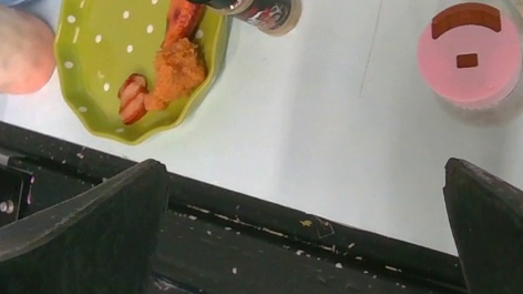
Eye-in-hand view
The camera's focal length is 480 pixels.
For alignment with the small pink-lidded container located at (470, 58), is a rightward move of the end effector required? True or false?
Answer:
true
What is the depth gap between the gripper fingertips and the small pink-lidded container located at (470, 58), along the approach direction only (mm)? A rough figure will do. Use a full sentence.
Answer:
The along-axis distance from the fingertips to the small pink-lidded container located at (470, 58) works out to 78 mm.
